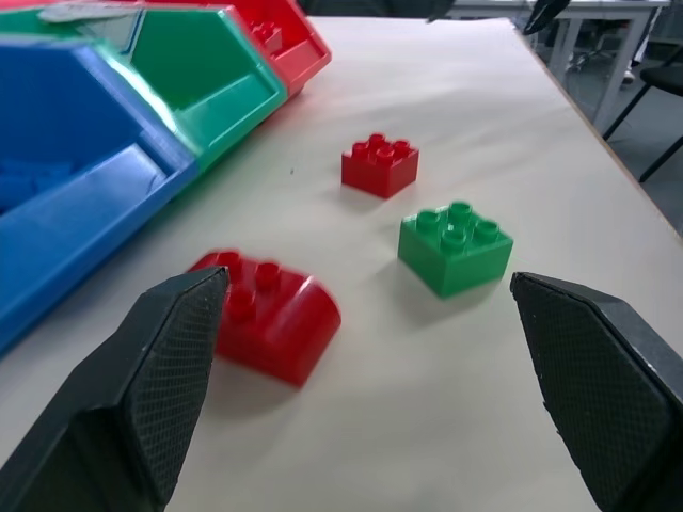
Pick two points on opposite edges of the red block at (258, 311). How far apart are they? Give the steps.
Physical size ≈ 3.3 cm
Edges: (238, 361), (278, 264)
Size in the image = √((278 - 238)² + (361 - 264)²) = 105 px
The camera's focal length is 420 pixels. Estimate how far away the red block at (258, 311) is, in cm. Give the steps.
Distance from the camera = focal length · physical size / size in the image = 420 · 3.3 / 105 = 13.2 cm
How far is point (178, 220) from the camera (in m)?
0.208
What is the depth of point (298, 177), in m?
0.247
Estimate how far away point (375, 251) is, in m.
0.187
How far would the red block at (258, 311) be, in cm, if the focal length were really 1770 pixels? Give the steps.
Distance from the camera = focal length · physical size / size in the image = 1770 · 3.3 / 105 = 55.6 cm
